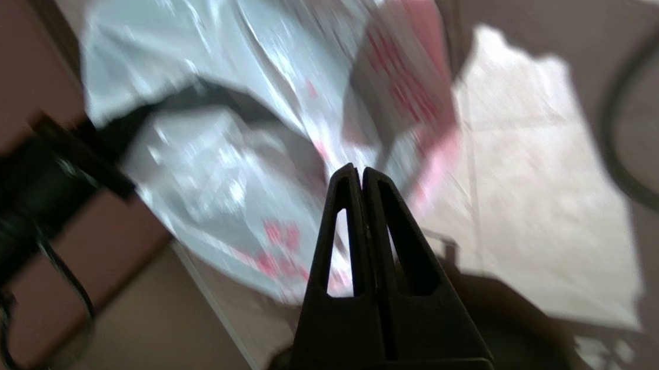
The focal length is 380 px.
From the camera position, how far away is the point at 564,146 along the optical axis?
17.81 inches

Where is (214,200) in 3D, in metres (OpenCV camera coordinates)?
(-0.096, 0.013, 0.315)

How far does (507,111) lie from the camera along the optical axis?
17.95 inches

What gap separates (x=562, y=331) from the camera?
2.021 feet

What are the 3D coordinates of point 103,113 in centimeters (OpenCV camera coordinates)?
(-17.3, -5.5, 29.1)

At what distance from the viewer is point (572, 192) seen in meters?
0.479

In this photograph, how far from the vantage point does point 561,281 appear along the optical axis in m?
0.563

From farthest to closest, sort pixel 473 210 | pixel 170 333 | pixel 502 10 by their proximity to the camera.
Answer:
pixel 170 333
pixel 473 210
pixel 502 10

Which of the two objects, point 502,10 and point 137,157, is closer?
point 137,157

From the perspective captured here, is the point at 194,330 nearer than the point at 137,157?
No

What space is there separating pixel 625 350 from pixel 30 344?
3.147 feet

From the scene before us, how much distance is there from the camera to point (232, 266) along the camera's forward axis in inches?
13.22

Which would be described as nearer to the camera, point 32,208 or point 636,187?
point 32,208

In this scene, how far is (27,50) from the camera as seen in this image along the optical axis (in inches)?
22.53

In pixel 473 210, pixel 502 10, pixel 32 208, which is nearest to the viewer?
pixel 32 208

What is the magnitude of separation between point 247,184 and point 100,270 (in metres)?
0.524

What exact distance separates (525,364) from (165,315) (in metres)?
0.801

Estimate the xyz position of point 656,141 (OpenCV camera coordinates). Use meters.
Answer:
(0.356, -0.047, 0.411)

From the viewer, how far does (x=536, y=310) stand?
61.3cm

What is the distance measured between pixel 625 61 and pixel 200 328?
3.478 feet

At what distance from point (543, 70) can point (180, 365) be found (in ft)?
3.400

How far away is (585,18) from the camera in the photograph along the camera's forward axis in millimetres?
374

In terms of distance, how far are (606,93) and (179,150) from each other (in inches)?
17.06
